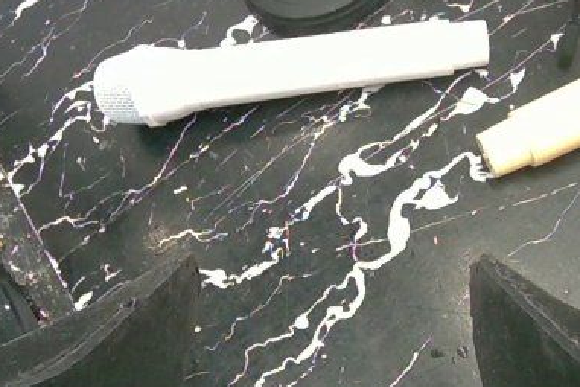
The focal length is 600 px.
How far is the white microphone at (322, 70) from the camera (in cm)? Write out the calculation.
Physical size ≈ 23.0 cm
Edge pixels: (95, 90), (488, 56)
Size in the image = sqrt((488 - 95)^2 + (90 - 56)^2) = 394 px
Depth = focal length * physical size / size in the image = 600 * 23.0 / 394 = 35.0 cm
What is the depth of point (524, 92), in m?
0.337
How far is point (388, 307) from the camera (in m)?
0.310
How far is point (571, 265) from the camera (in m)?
0.297
